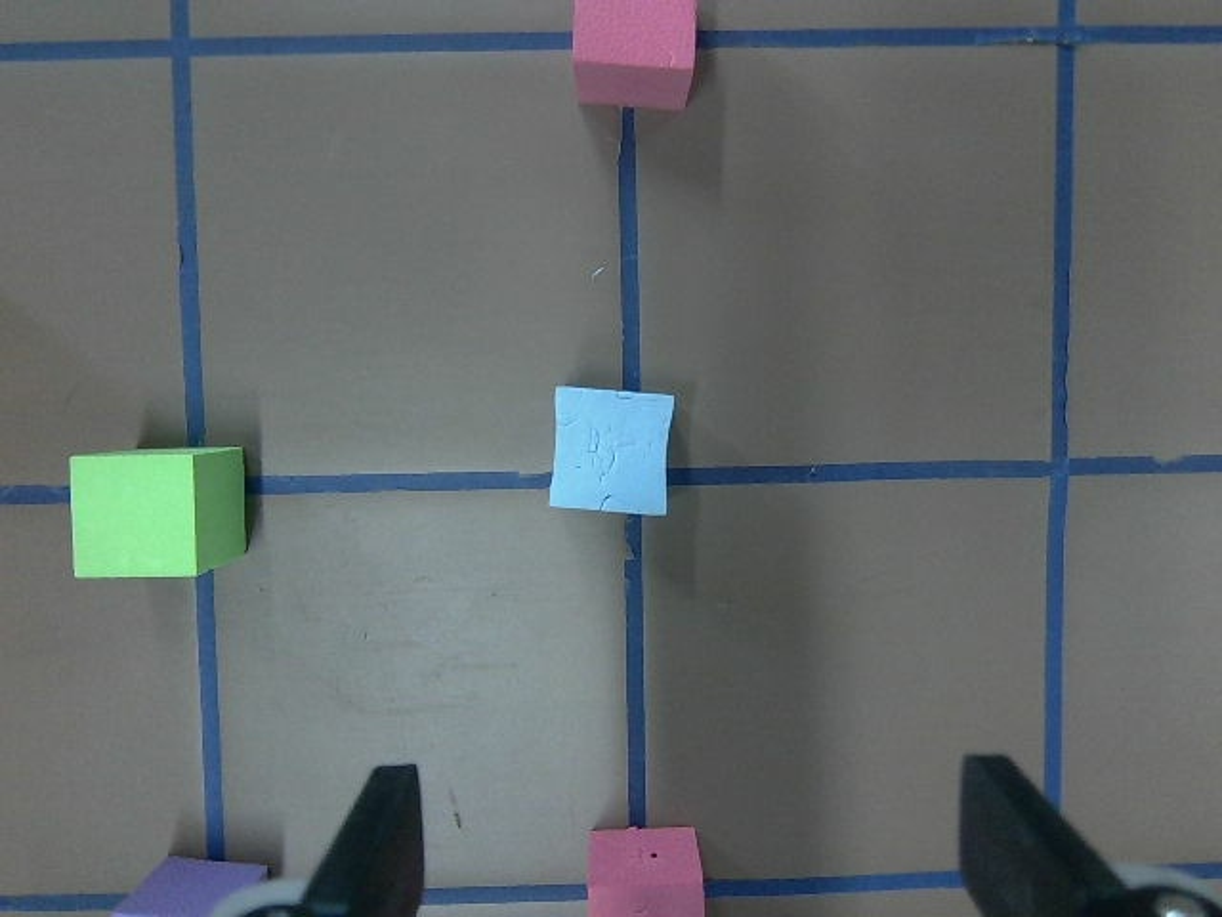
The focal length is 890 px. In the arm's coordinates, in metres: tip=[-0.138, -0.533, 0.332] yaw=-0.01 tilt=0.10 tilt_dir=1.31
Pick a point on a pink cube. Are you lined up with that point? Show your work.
Pink cube: pixel (634, 46)
Spot straight below the gripper: (628, 555)
Gap right in the picture ~ 0.006 m
Gap up in the picture ~ 0.258 m
Picture right, in the arm's axes = (cos(yaw), sin(yaw)) = (cos(-0.01), sin(-0.01)) = (1.000, -0.010)
Picture up, in the arm's axes = (-sin(yaw), cos(yaw)) = (0.010, 1.000)
Move = gap right * picture right + gap up * picture up = 0.006 * (1.000, -0.010) + 0.258 * (0.010, 1.000) = (0.009, 0.258) m
New position = tip + move = (-0.138, -0.533) + (0.009, 0.258) = (-0.129, -0.275) m
Distance to move = sqrt(0.009**2 + 0.258**2) = 0.258 m
Lined up (within 0.02 m)? 0.258 >= 0.02, so no
